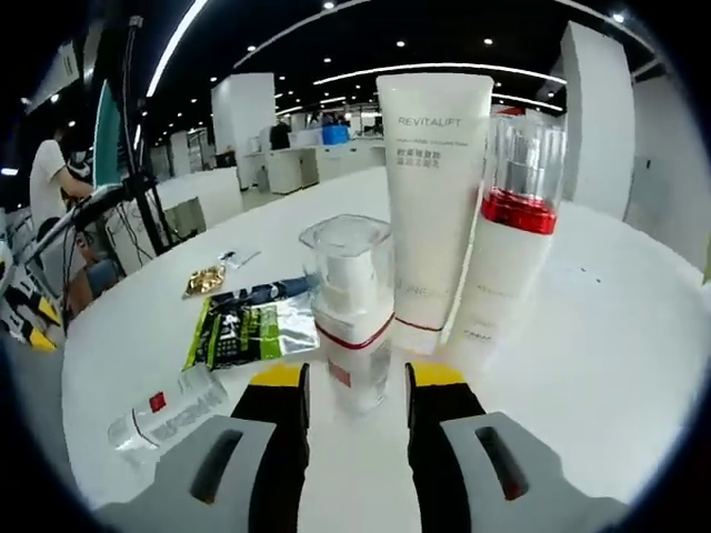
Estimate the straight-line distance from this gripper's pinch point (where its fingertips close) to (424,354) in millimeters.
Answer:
58

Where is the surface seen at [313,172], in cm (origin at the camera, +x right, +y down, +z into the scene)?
(-72.8, -150.3, 370.2)

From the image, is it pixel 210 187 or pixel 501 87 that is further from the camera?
pixel 501 87

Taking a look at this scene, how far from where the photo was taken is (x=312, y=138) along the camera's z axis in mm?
2958

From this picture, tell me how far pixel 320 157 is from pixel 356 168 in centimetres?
53.1

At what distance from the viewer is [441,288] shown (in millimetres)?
133

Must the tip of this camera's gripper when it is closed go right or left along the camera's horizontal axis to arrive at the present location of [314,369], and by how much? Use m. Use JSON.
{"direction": "left", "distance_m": 0.043}

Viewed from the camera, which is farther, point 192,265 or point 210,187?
point 210,187

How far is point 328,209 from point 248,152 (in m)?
4.298

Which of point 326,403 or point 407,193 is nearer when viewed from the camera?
point 407,193

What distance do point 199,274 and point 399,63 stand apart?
565.6 centimetres

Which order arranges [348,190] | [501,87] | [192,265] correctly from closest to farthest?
[192,265] → [348,190] → [501,87]

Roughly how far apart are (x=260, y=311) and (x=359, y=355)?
0.493 feet

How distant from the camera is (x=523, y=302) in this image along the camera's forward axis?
98 millimetres

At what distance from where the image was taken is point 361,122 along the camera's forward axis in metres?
4.975

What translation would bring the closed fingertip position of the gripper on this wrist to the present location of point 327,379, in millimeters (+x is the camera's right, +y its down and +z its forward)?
(-33, 29, 27)

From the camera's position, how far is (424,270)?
13.1cm

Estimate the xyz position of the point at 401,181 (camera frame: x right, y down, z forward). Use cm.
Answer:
(2.3, -4.2, 11.5)

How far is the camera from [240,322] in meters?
0.202

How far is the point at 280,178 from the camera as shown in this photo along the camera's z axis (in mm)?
3421

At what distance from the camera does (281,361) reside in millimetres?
165

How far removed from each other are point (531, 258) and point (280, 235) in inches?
14.21

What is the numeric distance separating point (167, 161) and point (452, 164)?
20.815 ft

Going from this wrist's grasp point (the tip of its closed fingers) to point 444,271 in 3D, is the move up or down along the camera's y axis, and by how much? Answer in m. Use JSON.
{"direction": "up", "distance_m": 0.050}

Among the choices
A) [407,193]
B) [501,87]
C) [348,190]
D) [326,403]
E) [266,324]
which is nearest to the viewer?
[407,193]

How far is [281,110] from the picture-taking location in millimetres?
4926

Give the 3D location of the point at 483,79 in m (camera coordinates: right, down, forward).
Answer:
(0.060, -0.087, 0.074)
